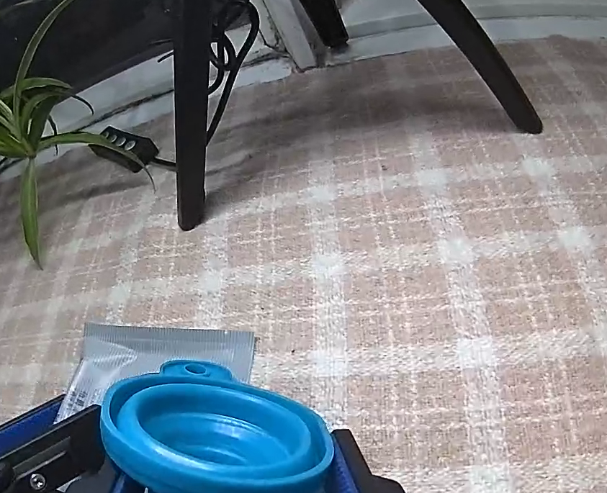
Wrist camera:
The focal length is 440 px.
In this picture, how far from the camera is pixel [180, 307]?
Approx. 17.4 cm
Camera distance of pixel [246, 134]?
Approx. 24.4 cm
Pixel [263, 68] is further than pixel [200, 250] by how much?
Approx. 9.7 cm
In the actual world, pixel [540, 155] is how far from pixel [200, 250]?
Approx. 15.6 cm
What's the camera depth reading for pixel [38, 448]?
Approx. 10.3 cm
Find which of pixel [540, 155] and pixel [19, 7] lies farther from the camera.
Pixel [19, 7]
